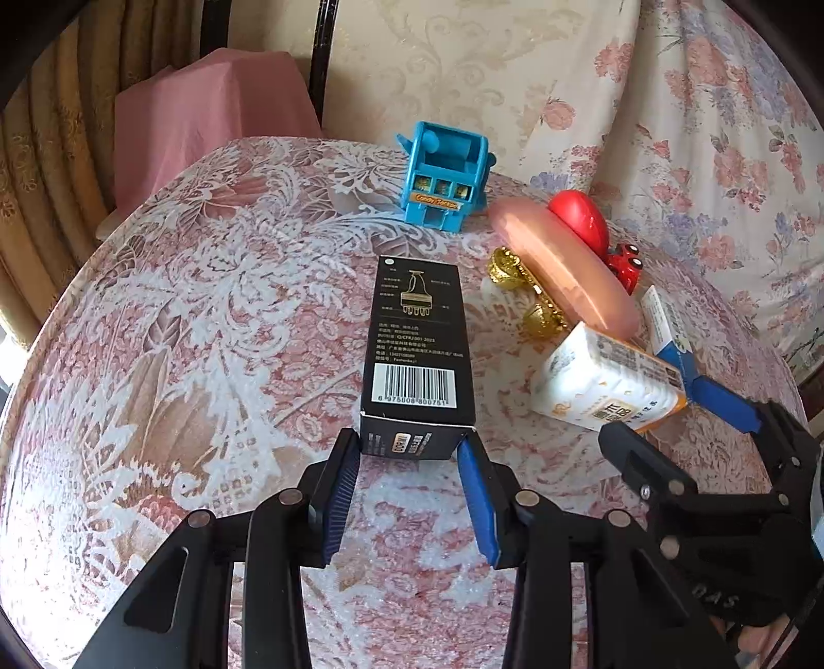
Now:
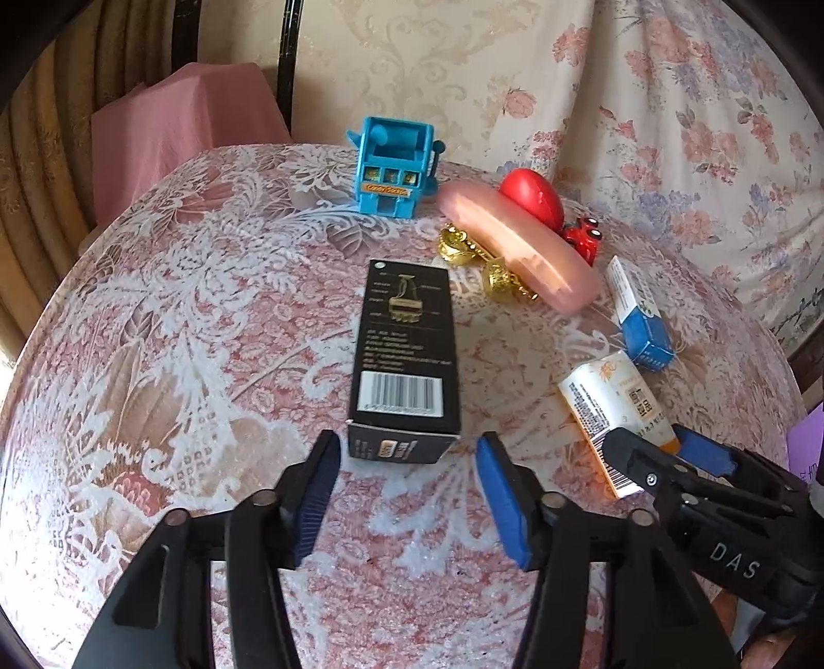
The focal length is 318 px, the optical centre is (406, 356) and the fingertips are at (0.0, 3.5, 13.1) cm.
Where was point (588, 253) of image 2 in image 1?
[629, 282]
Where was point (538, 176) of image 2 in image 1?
[586, 198]
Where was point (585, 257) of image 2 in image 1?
[626, 286]
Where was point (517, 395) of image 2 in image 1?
[562, 430]
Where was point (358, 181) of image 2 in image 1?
[406, 190]
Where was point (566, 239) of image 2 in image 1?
[609, 266]
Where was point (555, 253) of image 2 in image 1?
[597, 279]
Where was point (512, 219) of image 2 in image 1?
[559, 241]
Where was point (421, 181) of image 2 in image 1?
[473, 196]
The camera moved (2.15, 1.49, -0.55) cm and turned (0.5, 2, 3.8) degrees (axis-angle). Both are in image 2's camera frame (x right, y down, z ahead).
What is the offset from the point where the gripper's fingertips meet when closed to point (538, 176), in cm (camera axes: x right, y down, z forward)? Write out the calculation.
Match in image 1: (586, 198)
Lens distortion: too large to triangulate
Estimated depth ≈ 21.3 cm
Right of the camera ≈ 10.7 cm
Down from the camera ≈ -14.6 cm
Offset = (right, down, depth) − fingertips = (10.7, -14.6, 21.3) − (0.0, 3.5, 13.1) = (10.7, -18.1, 8.2) cm
Would the fingertips close on that exact spot? no
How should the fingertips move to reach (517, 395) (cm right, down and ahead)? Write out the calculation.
Match in image 1: (562, 430)
Lens distortion: too large to triangulate
Estimated depth ≈ 16.0 cm
Right of the camera ≈ 5.8 cm
Down from the camera ≈ 2.1 cm
Offset = (right, down, depth) − fingertips = (5.8, 2.1, 16.0) − (0.0, 3.5, 13.1) = (5.8, -1.4, 2.9) cm
Would the fingertips close on that exact spot? no
